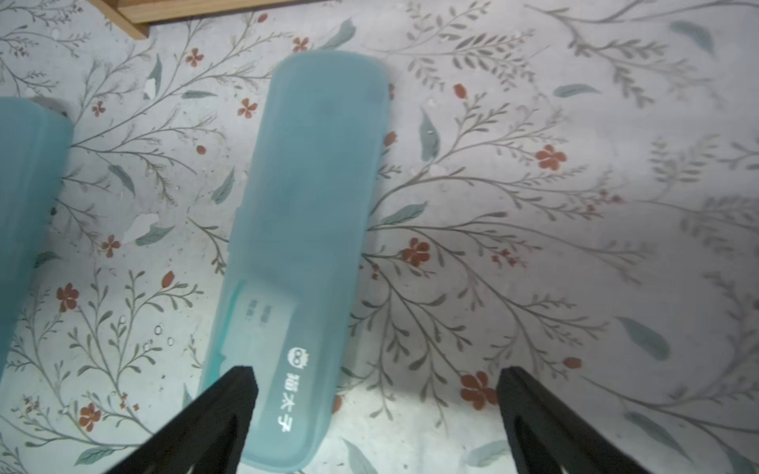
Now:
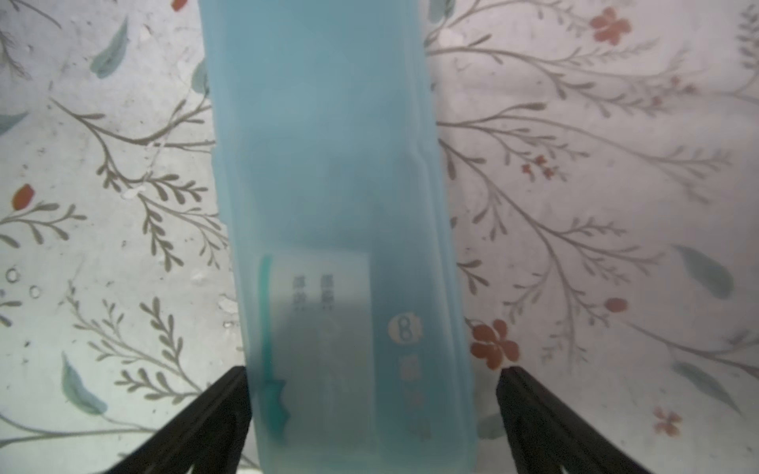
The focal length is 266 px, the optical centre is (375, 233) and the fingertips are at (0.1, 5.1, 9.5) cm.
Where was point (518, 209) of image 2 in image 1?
[491, 288]
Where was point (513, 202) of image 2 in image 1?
[487, 283]
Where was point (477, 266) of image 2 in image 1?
[462, 329]
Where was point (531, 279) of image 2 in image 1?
[503, 340]
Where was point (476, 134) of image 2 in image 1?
[458, 234]
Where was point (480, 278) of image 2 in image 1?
[465, 339]
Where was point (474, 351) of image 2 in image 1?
[463, 395]
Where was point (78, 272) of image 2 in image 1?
[197, 329]
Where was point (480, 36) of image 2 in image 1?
[457, 169]
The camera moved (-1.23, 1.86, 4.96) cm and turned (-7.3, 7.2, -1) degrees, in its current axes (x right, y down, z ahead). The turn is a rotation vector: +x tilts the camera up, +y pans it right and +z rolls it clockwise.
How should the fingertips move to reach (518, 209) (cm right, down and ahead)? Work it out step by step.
Match in image 1: (491, 288)
Lens distortion: small
With the camera's turn undone = (491, 288) rotated by (7.3, -7.2, 1) degrees = (451, 253)
Disparity in x = 451 - 518 = -67 px
Pixels from centre = 451 - 375 = 76 px
Depth = (focal length * move right - pixels from centre * move ahead) / disparity = (266 * (-1.23) - 76 * 4.96) / (-67) = (-327.18 - 376.96) / (-67) = -704.14 / (-67) = 10.5 cm
Right of the camera = (x - centre x) * depth / focal length = (518 - 375) * 10.5 / 266 = 5.6 cm
Down from the camera = (y - centre y) * depth / focal length = (209 - 233) * 10.5 / 266 = -0.9 cm
Offset = (right, down, depth) - fingertips = (5.6, -0.9, 10.5) - (0.1, 5.1, 9.5) = (5.5, -6.0, 1.0) cm
Between the fingers? no
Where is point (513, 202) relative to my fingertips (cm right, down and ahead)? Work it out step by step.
Match in image 1: (487, 283)
Lens distortion: small
With the camera's turn undone = (487, 283) rotated by (7.3, -7.2, 1) degrees = (447, 249)
Disparity in x = 447 - 513 = -66 px
Pixels from centre = 447 - 375 = 72 px
Depth = (focal length * move right - pixels from centre * move ahead) / disparity = (266 * (-1.23) - 72 * 4.96) / (-66) = (-327.18 - 357.12) / (-66) = -684.3 / (-66) = 10.4 cm
Right of the camera = (x - centre x) * depth / focal length = (513 - 375) * 10.4 / 266 = 5.4 cm
Down from the camera = (y - centre y) * depth / focal length = (202 - 233) * 10.4 / 266 = -1.2 cm
Offset = (right, down, depth) - fingertips = (5.4, -1.2, 10.4) - (0.1, 5.1, 9.5) = (5.3, -6.3, 0.9) cm
Between the fingers? no
